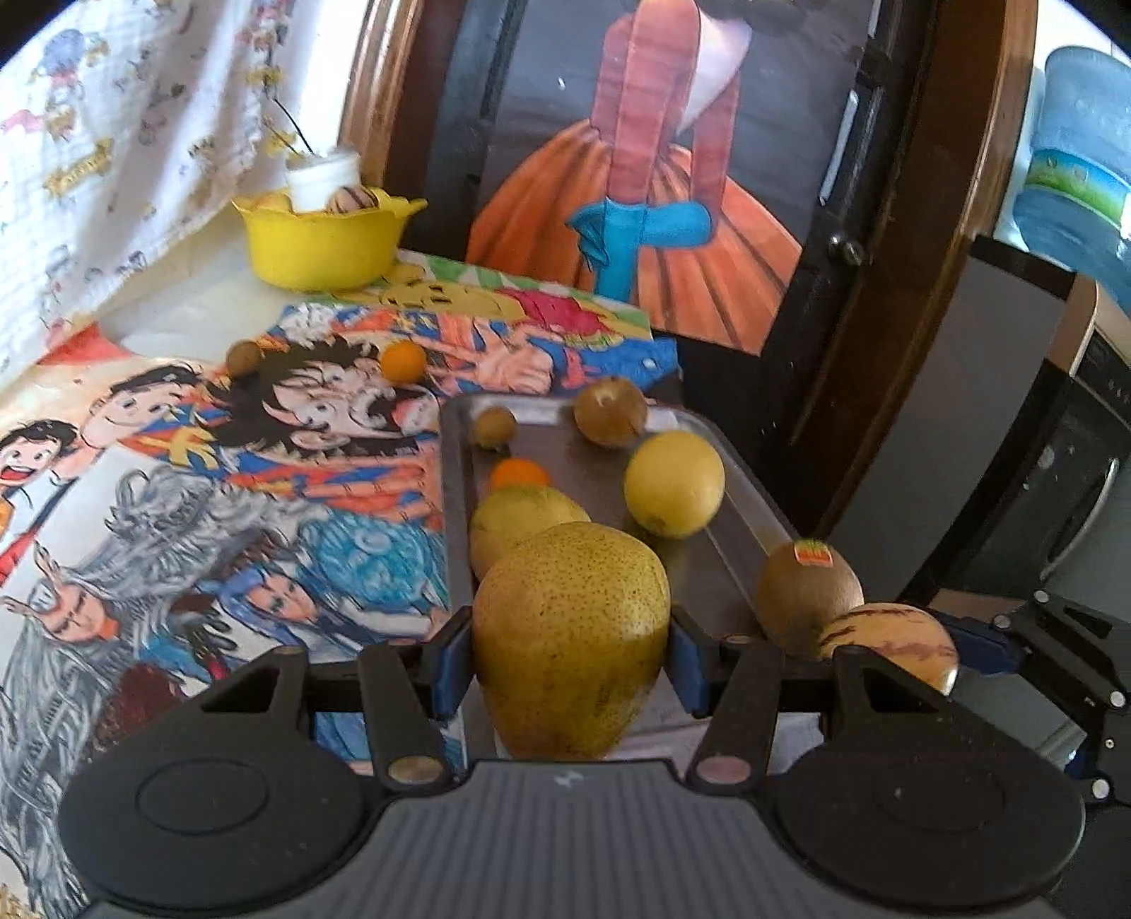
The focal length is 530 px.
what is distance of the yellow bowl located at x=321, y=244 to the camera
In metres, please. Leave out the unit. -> 0.432
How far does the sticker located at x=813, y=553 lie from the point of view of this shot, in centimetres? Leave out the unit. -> 22.9
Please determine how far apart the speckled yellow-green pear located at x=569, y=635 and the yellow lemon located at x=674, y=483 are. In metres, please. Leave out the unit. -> 0.160
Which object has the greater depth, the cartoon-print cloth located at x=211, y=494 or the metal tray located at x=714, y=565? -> metal tray
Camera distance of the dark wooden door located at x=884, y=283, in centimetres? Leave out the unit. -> 77.5
